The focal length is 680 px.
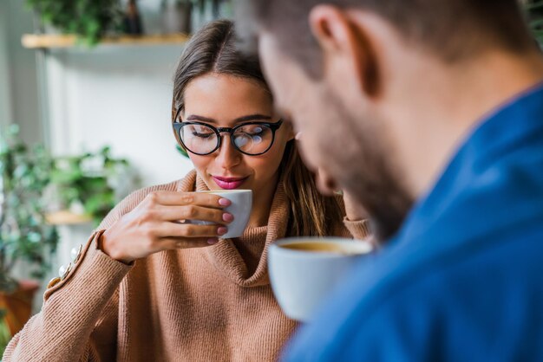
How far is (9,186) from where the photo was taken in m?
3.23

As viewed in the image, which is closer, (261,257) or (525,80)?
(525,80)

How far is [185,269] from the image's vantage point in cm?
149

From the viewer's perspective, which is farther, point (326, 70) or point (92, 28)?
point (92, 28)

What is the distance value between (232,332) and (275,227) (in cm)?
24

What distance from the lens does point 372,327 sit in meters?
0.43

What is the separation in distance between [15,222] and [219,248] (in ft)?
7.03

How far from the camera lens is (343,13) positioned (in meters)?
0.53

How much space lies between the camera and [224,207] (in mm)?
1166

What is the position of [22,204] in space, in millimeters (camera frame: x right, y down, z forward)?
(-1241, 119, 3408)

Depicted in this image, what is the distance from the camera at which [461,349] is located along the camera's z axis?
42cm

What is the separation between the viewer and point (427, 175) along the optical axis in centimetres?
52

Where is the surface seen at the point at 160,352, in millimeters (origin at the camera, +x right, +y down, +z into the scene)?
(-235, 366, 1450)

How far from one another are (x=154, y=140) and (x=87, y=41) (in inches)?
25.1

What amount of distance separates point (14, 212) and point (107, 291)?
85.9 inches

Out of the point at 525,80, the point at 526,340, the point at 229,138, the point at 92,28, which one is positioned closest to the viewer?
the point at 526,340

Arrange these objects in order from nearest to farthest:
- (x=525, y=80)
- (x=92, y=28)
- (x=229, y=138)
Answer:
(x=525, y=80) < (x=229, y=138) < (x=92, y=28)

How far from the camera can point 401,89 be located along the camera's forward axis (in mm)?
516

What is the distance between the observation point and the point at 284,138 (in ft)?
4.60

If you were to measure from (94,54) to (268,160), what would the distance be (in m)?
2.67

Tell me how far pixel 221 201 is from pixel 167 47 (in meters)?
2.69

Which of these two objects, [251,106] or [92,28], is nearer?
[251,106]

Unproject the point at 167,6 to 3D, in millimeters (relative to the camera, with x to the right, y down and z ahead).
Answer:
(-531, -896, 3498)
